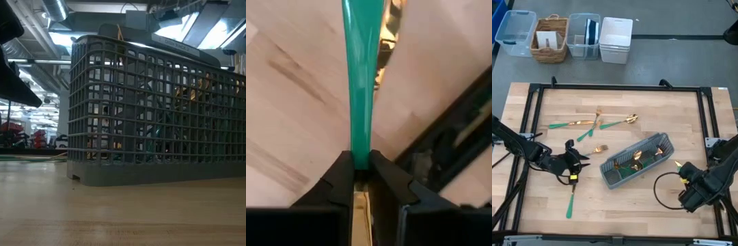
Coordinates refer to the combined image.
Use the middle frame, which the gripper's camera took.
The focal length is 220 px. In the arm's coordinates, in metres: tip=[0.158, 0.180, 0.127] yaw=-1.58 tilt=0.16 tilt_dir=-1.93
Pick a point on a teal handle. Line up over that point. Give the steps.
Teal handle: at (359, 154)
Going straight down, the gripper lands at: (331, 87)
Error right in the picture ~ -0.004 m
Error up in the picture ~ 0.011 m (measured parallel to the ground, though from here the point appears below the landing spot)
Picture right, in the arm's axes = (cos(yaw), sin(yaw)) = (cos(-1.58), sin(-1.58)) = (-0.009, -1.000)
Picture up, in the arm's axes = (-sin(yaw), cos(yaw)) = (1.000, -0.009)
Move = error right * picture right + error up * picture up = -0.004 * (-0.009, -1.000) + 0.011 * (1.000, -0.009) = (0.011, 0.004) m
New position = tip + move = (0.158, 0.180) + (0.011, 0.004) = (0.169, 0.184) m
Length of the move = sqrt(0.011**2 + 0.004**2) = 0.012 m
Lined up before the move (within 0.02 m)? 0.012 < 0.02, so yes
